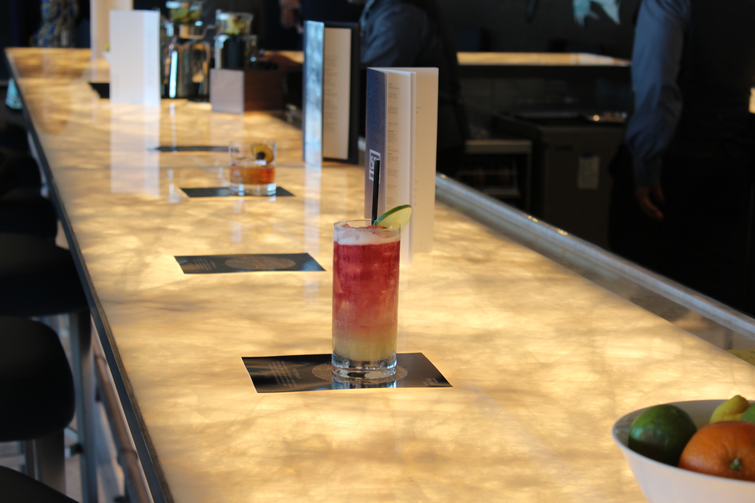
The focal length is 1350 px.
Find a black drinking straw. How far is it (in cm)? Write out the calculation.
Location: (375, 188)
Opposite edges: (374, 224), (377, 159)
Size in pixels = √((377 − 374)² + (224 − 159)²) = 65 px
Physical size ≈ 6.5 cm
Distance = focal length × physical size / size in pixels = 1350 × 6.5 / 65 = 135.0 cm
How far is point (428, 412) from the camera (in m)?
1.229
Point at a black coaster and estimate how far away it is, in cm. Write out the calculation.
Location: (324, 377)
Opposite edges: (247, 371), (444, 377)
Size in pixels = √((444 − 247)² + (377 − 371)²) = 197 px
Physical size ≈ 19.0 cm
Distance = focal length × physical size / size in pixels = 1350 × 19.0 / 197 = 130.2 cm
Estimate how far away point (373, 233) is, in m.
1.294
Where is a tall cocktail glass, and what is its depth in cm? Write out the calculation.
Location: (365, 299)
Opposite edges: (364, 378), (365, 220)
Size in pixels = √((365 − 364)² + (378 − 220)²) = 158 px
Physical size ≈ 15.2 cm
Distance = focal length × physical size / size in pixels = 1350 × 15.2 / 158 = 129.9 cm
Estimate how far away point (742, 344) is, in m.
1.467
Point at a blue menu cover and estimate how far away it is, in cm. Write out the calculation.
Location: (375, 139)
Opposite edges: (375, 69), (378, 214)
Size in pixels = √((378 − 375)² + (214 − 69)²) = 145 px
Physical size ≈ 18.7 cm
Distance = focal length × physical size / size in pixels = 1350 × 18.7 / 145 = 174.1 cm
